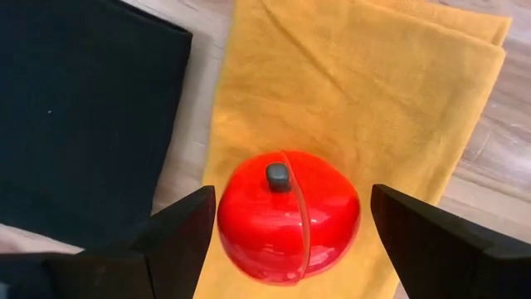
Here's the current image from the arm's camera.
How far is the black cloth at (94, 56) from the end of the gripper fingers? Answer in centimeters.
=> 10.9 cm
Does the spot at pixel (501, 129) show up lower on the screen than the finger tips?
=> no
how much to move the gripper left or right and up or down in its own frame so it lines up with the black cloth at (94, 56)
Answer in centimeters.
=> 9.0 cm to the left, then 5.3 cm up
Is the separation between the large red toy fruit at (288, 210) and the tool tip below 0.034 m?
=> yes
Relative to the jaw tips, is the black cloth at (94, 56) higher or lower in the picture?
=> higher
